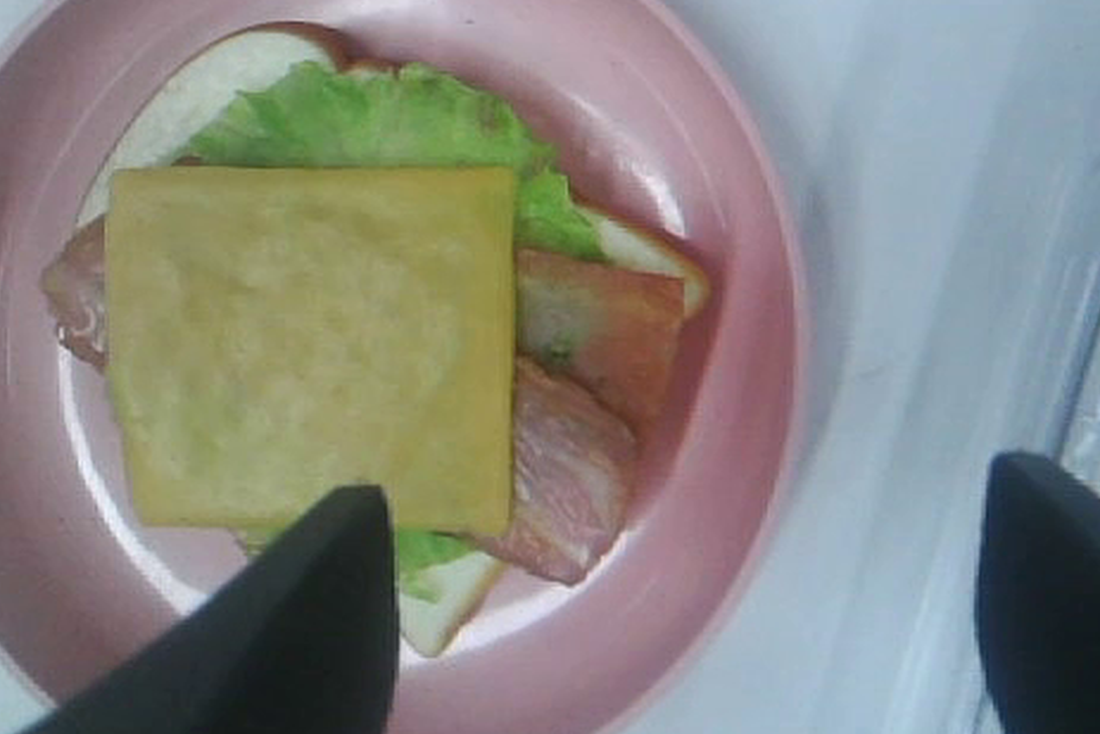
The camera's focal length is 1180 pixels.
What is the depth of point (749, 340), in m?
0.28
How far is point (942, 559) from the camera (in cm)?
29.2
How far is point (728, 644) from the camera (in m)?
0.29
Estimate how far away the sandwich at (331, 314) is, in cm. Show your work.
Real span ~ 14.2 cm
Endpoints: (86, 198), (638, 460)
Apparent span = sqrt((638 - 86)**2 + (460 - 198)**2) = 611 px
Depth = focal length * real span / apparent span = 1180 * 14.2 / 611 = 27.4 cm
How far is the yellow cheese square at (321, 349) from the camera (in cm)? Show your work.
Real span ~ 8.8 cm
Endpoints: (109, 348), (510, 351)
Apparent span = sqrt((510 - 109)**2 + (351 - 348)**2) = 401 px
Depth = focal length * real span / apparent span = 1180 * 8.8 / 401 = 25.9 cm
